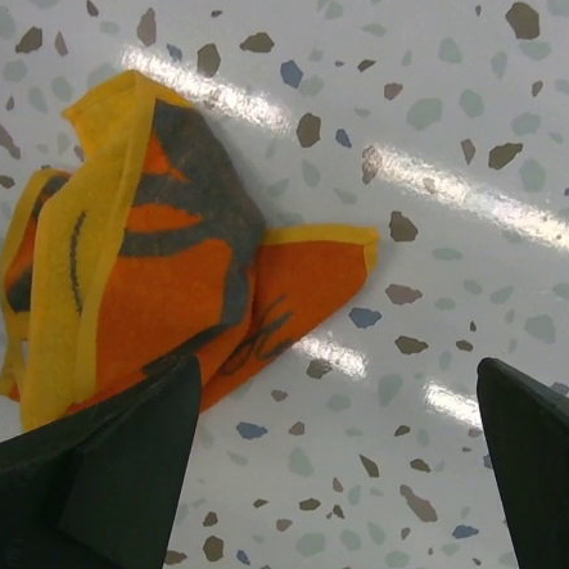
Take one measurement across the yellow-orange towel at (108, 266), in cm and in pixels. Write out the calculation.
True span ≈ 16.6 cm
Endpoints: (18, 204), (257, 369)
Apparent span = √((257 − 18)² + (369 − 204)²) = 290 px
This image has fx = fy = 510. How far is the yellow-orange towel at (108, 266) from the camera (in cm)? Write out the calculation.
Distance = focal length × true span ÷ apparent span = 510 × 16.6 ÷ 290 = 29.2 cm
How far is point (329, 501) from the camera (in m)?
0.322
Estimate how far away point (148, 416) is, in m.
0.108
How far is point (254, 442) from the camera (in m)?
0.322
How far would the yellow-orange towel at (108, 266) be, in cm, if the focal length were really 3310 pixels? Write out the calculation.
Distance = focal length × true span ÷ apparent span = 3310 × 16.6 ÷ 290 = 189.5 cm
